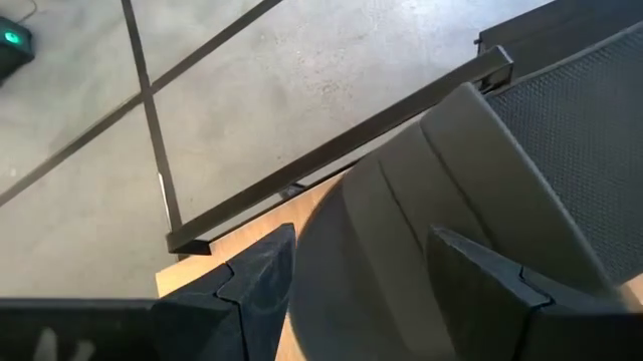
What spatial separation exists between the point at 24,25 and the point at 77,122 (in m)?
1.095

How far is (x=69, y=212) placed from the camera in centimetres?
169.7

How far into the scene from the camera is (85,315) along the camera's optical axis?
35 millimetres

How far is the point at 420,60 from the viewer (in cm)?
115.6

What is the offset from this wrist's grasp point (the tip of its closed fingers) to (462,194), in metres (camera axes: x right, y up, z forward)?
(0.046, 0.015, 0.021)

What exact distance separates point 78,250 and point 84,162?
467 mm

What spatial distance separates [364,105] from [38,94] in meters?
2.132

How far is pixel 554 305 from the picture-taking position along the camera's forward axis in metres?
0.056

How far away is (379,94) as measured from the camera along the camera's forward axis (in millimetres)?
1185

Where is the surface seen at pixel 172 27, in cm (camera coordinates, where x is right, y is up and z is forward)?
(-80.7, 83.1, 170.7)

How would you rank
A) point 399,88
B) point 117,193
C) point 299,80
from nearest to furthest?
point 399,88 → point 299,80 → point 117,193

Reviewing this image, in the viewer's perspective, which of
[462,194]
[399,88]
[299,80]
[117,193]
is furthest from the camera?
[117,193]

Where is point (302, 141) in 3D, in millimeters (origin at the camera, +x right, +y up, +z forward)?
(-84, 164, 1265)

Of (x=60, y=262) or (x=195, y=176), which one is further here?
(x=60, y=262)

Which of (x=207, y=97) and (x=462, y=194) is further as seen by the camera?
(x=207, y=97)

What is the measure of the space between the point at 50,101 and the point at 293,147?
5.714ft

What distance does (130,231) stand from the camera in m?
1.513

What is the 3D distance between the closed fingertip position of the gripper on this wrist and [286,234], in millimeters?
26

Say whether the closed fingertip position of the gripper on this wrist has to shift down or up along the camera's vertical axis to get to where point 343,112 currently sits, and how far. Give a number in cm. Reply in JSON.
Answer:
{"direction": "up", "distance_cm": 28.8}

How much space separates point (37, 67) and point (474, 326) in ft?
9.447

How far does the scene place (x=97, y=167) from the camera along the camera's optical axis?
1688 mm

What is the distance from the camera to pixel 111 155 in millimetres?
1670

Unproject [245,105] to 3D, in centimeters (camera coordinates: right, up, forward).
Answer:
(-34.3, 34.1, 141.3)

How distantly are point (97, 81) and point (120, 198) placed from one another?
0.764 meters

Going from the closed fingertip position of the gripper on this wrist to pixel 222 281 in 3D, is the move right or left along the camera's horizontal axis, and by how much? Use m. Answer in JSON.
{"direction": "left", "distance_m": 0.031}

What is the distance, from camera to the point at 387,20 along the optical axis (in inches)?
48.92
